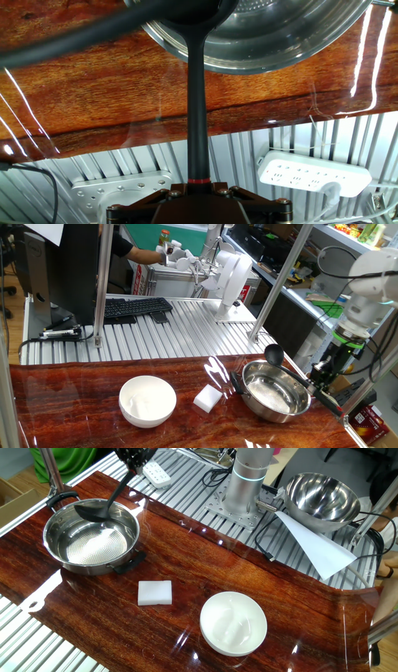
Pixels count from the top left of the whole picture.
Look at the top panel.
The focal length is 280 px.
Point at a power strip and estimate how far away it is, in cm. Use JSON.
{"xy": [311, 177], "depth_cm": 58.9}
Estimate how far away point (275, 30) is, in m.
0.378
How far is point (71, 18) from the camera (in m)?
0.400
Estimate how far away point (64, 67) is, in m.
0.448
